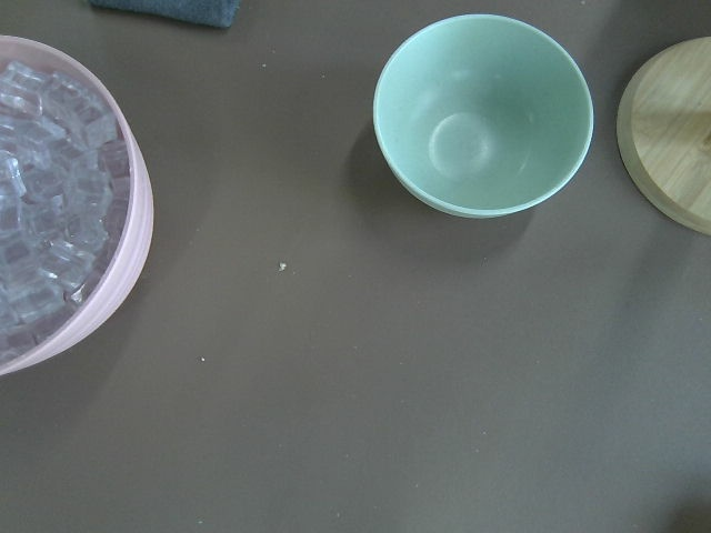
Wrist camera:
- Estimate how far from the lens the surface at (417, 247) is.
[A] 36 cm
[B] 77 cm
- A
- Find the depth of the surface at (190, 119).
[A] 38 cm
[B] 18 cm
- A
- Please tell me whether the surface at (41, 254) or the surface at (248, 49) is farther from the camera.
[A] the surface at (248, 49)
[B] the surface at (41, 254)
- A
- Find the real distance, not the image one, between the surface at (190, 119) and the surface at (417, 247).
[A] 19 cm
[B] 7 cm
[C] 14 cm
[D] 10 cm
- A
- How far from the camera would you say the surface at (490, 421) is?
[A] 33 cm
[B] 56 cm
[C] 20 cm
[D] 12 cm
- A
